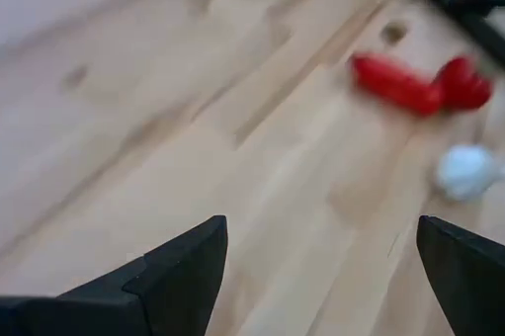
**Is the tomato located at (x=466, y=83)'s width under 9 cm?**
Yes

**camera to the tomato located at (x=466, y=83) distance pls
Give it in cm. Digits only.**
36.9

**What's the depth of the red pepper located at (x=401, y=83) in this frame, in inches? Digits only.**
14.1

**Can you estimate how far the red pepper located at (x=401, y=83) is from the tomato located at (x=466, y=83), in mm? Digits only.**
81

